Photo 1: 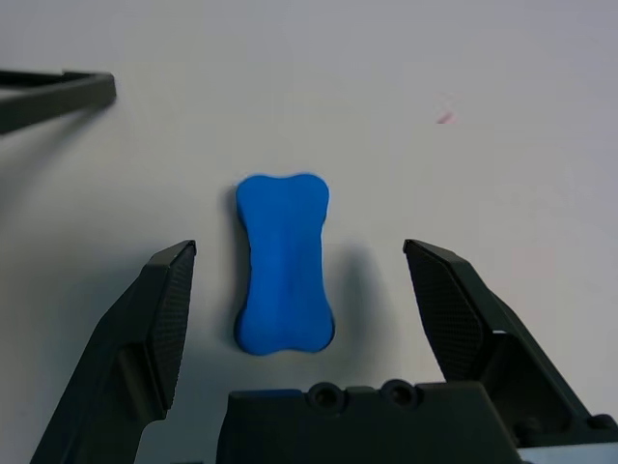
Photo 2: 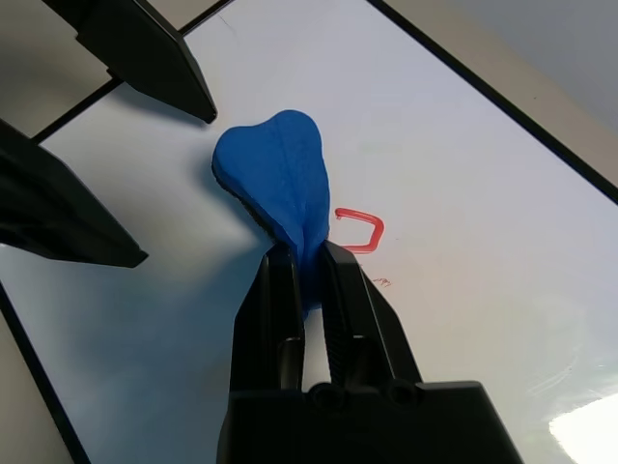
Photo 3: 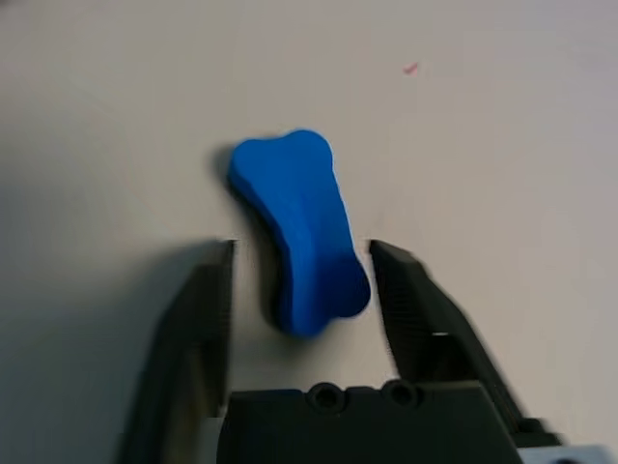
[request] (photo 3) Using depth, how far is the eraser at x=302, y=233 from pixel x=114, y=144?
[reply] The segment joining the eraser at x=302, y=233 and pixel x=114, y=144 has a length of 80mm.
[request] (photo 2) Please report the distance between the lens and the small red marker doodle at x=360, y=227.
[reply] The distance from the camera to the small red marker doodle at x=360, y=227 is 181mm.
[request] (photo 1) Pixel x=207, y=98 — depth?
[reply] Relative to the camera, pixel x=207, y=98 sits at a depth of 183mm.
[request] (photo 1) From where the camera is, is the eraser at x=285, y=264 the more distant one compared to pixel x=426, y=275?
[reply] yes
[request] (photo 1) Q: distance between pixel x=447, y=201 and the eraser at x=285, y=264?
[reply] Pixel x=447, y=201 and the eraser at x=285, y=264 sit about 86mm from each other.
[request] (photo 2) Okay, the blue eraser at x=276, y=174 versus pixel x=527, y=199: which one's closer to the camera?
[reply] Comparing the blue eraser at x=276, y=174 with pixel x=527, y=199, the nearer to the camera is the blue eraser at x=276, y=174.
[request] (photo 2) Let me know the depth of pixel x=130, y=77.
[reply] Relative to the camera, pixel x=130, y=77 sits at a depth of 184mm.
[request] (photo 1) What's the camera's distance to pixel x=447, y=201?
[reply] Relative to the camera, pixel x=447, y=201 sits at a depth of 183mm.
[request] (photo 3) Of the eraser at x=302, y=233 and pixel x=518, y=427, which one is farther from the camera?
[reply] When pixel x=518, y=427 and the eraser at x=302, y=233 are compared by camera distance, the farther is the eraser at x=302, y=233.
